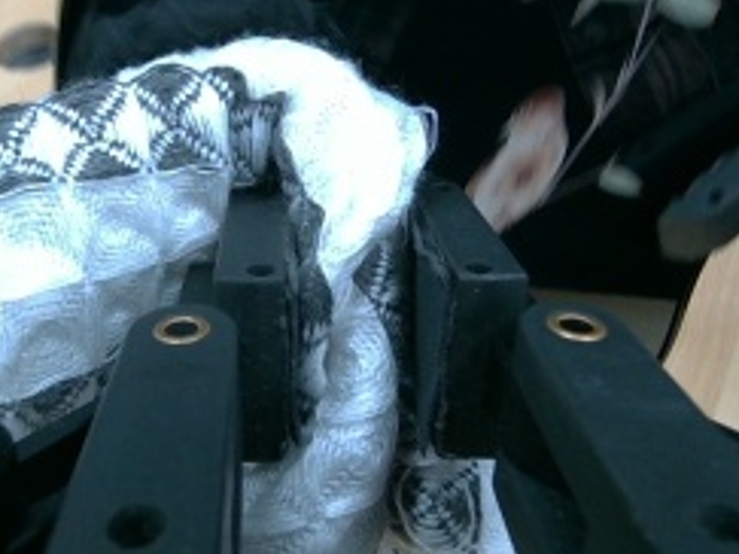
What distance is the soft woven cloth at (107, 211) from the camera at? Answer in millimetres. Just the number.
84

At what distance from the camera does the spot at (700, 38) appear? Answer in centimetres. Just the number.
13.4

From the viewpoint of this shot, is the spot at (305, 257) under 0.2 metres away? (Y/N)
Y.

